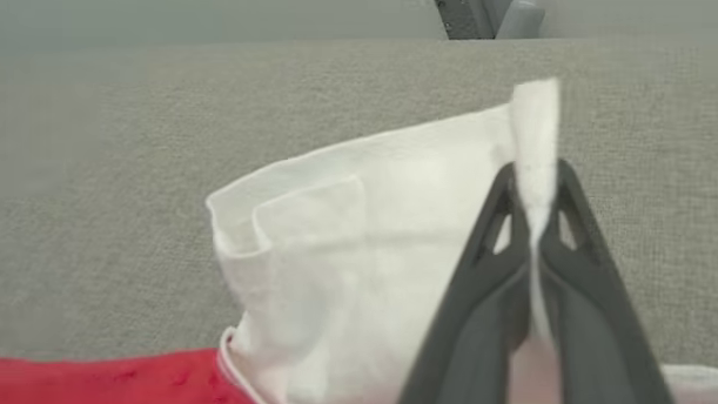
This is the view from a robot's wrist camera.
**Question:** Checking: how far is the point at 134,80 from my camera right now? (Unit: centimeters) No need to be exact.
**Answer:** 40 cm.

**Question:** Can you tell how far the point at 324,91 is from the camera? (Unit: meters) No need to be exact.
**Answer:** 0.33 m.

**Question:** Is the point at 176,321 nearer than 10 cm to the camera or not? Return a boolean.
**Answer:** False

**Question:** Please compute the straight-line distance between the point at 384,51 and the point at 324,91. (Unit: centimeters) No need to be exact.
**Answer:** 4 cm.

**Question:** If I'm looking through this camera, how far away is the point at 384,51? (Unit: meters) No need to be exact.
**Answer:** 0.34 m.

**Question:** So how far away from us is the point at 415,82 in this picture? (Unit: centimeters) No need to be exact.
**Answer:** 31 cm.

